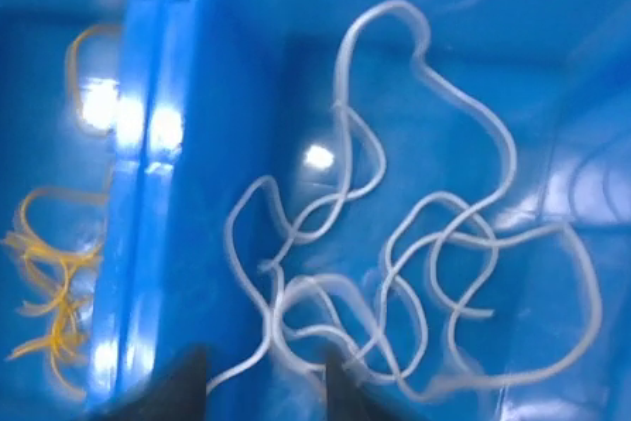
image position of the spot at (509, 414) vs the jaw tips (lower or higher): lower
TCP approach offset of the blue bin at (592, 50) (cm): 11.9
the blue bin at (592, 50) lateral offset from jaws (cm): right 11.9
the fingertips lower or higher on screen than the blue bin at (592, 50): lower
